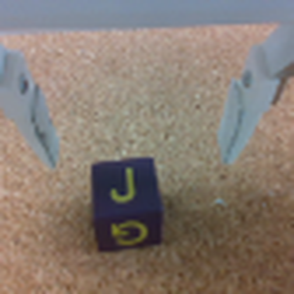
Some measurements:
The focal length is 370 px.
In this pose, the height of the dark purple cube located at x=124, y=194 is 0.035 m.
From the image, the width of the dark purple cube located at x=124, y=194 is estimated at 0.031 m.
